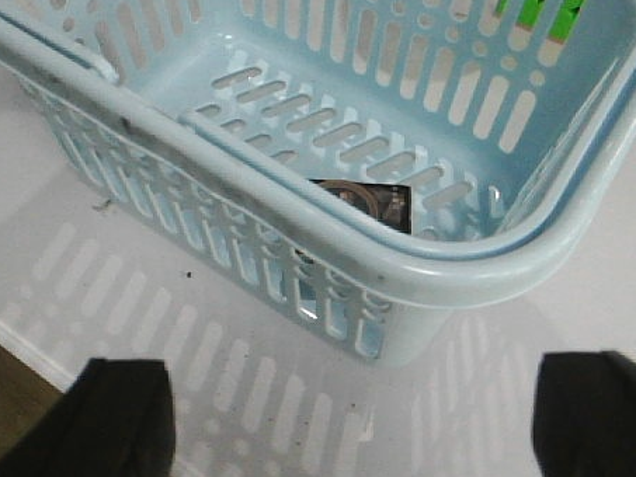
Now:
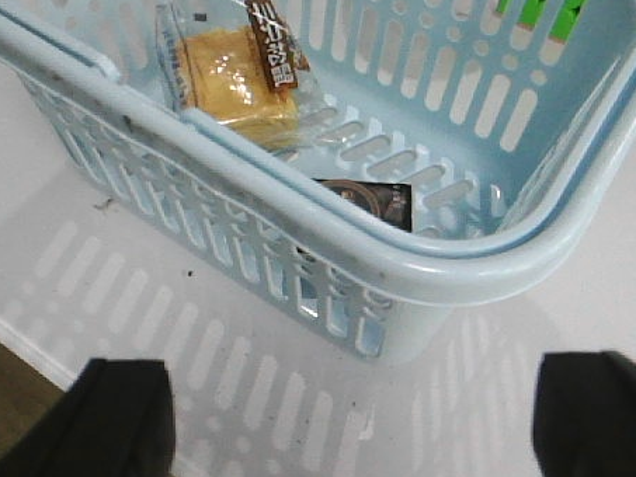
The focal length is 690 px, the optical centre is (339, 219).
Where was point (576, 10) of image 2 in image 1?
[575, 11]
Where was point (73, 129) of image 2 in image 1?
[71, 131]
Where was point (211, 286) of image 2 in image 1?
[209, 288]
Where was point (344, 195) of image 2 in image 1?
[343, 196]
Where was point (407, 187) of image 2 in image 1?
[406, 188]
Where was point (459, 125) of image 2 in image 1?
[458, 126]
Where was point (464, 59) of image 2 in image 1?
[462, 60]
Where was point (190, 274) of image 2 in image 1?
[188, 275]
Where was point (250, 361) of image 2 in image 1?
[249, 363]
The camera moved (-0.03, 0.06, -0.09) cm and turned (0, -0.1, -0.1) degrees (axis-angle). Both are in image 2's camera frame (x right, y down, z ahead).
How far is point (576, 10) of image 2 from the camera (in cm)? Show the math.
In image 1: (575, 11)
Lens distortion: small
With the camera's turn undone = (575, 11) rotated by (0, 0.1, 0.1) degrees = (577, 11)
Disparity in x = 577 - 576 = 1 px, too small to triangulate
Depth by eye ≈ 39.3 cm
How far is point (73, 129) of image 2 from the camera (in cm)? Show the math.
In image 1: (71, 131)
Lens distortion: small
With the camera's turn undone = (71, 131) rotated by (0, 0.1, 0.1) degrees = (73, 131)
Disparity in y = 131 - 129 = 2 px, too small to triangulate
Depth by eye ≈ 36.4 cm
